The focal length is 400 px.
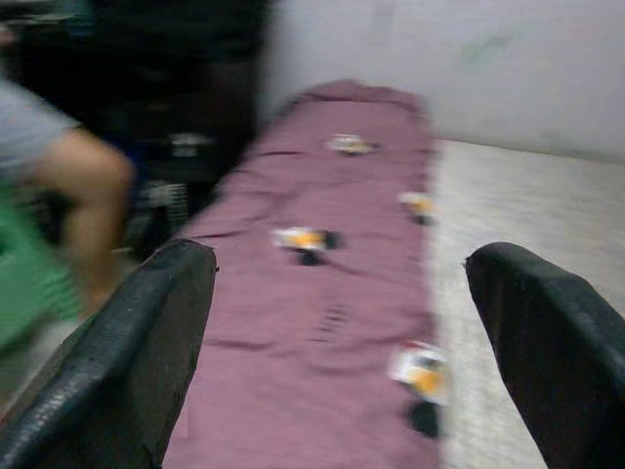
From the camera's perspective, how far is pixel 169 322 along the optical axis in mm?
70

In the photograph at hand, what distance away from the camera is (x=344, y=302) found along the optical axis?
621mm

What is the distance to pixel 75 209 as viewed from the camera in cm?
90.6

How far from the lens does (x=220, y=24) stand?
3.115 ft

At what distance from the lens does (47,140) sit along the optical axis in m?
0.830

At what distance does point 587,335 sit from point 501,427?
1.710 ft

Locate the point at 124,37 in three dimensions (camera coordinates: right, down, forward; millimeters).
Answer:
(-465, -480, 982)

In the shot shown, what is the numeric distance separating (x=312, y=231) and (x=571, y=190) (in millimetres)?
731

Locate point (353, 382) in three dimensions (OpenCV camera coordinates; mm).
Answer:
(52, 191, 503)

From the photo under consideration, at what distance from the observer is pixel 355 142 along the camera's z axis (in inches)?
43.55

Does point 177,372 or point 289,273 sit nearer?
point 177,372

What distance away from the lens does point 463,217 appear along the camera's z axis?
89.5 cm

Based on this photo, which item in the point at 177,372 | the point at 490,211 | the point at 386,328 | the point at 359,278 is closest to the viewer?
the point at 177,372

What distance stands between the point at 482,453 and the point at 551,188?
80.8 centimetres

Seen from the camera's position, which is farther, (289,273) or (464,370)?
(289,273)

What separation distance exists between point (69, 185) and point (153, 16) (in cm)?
44.1

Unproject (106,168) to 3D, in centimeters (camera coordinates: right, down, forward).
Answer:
(-45.2, -13.8, 87.3)

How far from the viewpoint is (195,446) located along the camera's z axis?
0.421 m

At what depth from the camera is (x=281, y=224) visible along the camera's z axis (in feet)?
2.624

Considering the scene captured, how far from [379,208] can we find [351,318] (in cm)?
33.0

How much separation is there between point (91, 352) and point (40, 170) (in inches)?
37.82

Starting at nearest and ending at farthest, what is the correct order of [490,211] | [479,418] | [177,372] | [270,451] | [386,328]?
[177,372] → [270,451] → [479,418] → [386,328] → [490,211]

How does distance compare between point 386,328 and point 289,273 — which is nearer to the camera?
point 386,328
